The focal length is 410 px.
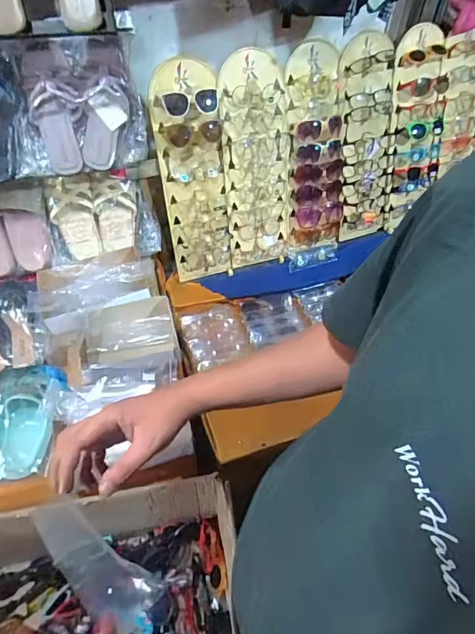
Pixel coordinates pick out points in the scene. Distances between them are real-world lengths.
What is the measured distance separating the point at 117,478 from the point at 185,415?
3.73 inches

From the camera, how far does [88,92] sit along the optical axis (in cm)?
78.0

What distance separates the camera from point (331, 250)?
3.985 ft

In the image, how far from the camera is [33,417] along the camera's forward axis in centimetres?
83.1

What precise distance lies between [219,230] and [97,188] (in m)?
0.31

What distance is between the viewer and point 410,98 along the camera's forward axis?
1064 mm

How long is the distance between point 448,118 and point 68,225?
1.06 metres

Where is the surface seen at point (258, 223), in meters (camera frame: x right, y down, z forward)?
(0.057, -0.255, 1.108)

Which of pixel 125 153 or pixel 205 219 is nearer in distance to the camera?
pixel 125 153

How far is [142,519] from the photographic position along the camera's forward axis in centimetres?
85.2

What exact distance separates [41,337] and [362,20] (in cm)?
105.3

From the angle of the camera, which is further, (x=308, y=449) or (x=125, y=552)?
(x=125, y=552)

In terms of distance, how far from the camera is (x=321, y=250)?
1209 millimetres

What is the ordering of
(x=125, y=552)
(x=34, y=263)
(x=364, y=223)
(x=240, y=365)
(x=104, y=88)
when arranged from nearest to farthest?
(x=240, y=365) < (x=104, y=88) < (x=125, y=552) < (x=34, y=263) < (x=364, y=223)

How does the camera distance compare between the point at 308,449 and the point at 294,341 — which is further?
the point at 294,341

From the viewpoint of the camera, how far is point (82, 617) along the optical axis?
813mm

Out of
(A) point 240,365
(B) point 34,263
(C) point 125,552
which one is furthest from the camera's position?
(B) point 34,263

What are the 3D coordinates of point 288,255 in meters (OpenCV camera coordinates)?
(0.150, -0.180, 1.197)

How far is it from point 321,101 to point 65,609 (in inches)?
48.71

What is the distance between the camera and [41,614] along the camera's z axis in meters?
0.82

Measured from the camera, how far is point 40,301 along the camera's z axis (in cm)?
90.2

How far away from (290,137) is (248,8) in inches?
14.08

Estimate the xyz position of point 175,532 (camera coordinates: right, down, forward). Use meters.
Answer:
(-0.133, 0.460, 0.901)
